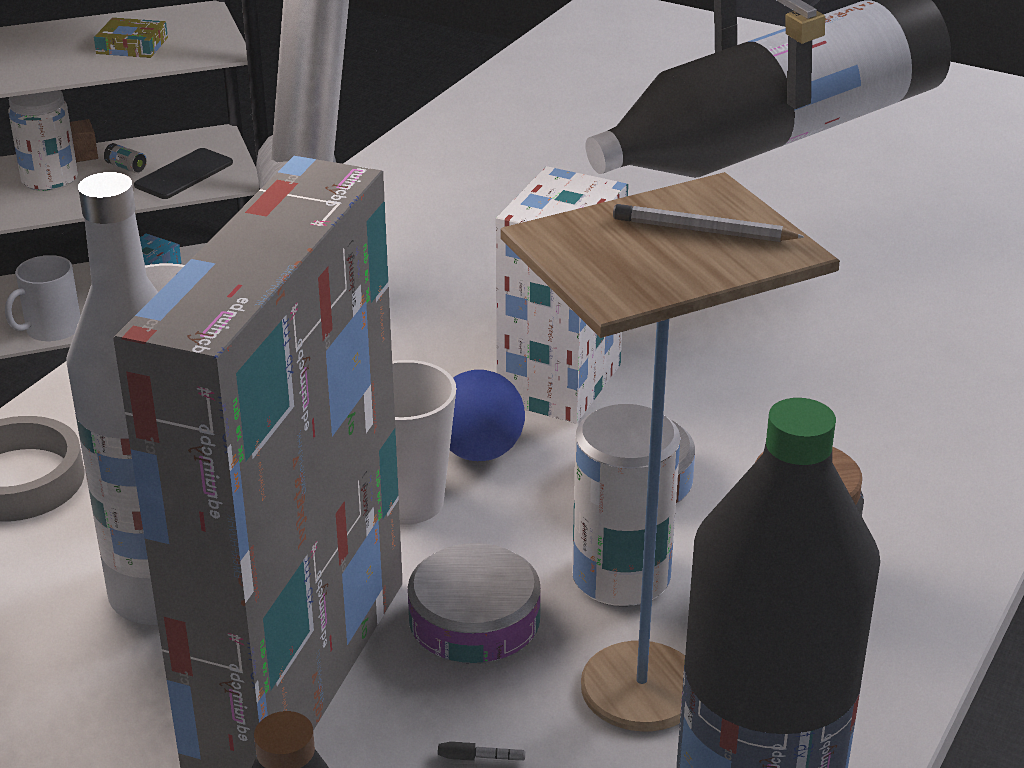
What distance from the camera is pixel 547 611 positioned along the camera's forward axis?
1130mm

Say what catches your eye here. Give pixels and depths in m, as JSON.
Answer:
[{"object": "bottle", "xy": [751, 91], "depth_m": 1.334}]

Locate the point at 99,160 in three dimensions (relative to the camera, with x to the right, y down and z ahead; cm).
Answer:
(-65.4, -35.5, 273.9)

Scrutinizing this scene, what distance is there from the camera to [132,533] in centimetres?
107.6

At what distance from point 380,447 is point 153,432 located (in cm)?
22.2

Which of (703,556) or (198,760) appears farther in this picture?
(198,760)

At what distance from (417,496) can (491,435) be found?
0.075 meters

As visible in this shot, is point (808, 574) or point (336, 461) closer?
point (808, 574)

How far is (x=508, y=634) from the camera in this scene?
1078 mm

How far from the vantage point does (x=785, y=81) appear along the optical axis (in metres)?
1.344

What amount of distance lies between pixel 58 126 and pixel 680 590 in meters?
1.742

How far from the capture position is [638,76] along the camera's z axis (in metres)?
1.815

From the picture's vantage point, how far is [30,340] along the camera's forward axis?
8.864 feet

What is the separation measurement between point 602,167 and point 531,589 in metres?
0.384

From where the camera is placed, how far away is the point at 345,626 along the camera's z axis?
1060 mm

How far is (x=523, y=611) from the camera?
3.548ft

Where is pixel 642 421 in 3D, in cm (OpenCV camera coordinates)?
(8.3, 2.4, 109.7)

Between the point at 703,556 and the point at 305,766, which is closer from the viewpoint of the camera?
the point at 703,556
